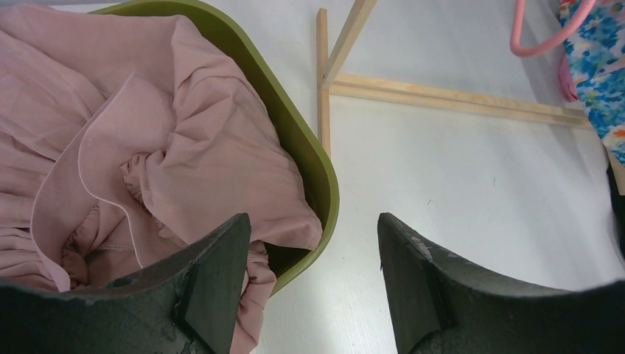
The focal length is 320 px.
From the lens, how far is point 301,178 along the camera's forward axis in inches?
12.00

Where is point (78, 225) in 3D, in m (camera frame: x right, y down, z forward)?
(-0.172, 0.034, 0.227)

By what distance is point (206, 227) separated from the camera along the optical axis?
8.56 inches

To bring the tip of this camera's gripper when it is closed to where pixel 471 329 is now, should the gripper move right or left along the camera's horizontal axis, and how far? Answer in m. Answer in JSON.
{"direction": "right", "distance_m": 0.031}

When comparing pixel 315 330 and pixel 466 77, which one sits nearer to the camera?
pixel 315 330

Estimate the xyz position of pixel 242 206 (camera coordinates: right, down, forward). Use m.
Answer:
(-0.056, 0.021, 0.239)

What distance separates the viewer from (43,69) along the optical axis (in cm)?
22.4

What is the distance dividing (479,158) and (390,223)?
490 mm

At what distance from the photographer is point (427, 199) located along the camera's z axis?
496 millimetres

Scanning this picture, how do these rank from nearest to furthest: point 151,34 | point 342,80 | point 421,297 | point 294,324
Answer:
point 421,297, point 151,34, point 294,324, point 342,80

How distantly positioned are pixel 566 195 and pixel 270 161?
1.902ft

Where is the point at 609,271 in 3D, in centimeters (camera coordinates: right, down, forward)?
(51.3, 16.2, 55.4)

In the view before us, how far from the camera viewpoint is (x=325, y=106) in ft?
1.536

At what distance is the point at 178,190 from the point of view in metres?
0.208

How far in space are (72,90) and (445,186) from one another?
48.2 centimetres

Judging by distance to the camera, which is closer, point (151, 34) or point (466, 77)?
point (151, 34)

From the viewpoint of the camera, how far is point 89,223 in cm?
23.0

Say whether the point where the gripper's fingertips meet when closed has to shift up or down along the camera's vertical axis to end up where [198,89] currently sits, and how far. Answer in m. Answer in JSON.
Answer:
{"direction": "up", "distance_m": 0.076}

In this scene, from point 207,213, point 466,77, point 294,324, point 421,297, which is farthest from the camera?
point 466,77

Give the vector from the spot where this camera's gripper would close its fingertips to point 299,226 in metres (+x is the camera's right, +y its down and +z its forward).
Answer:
(-0.012, 0.019, 0.103)

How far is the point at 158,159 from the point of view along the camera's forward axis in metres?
0.204

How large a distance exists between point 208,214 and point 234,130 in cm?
6.5

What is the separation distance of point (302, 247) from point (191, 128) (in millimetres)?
123

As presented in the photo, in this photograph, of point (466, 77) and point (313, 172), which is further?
point (466, 77)

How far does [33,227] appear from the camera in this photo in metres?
0.189

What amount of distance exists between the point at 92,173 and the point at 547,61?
2.623ft

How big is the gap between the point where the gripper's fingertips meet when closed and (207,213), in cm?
10.2
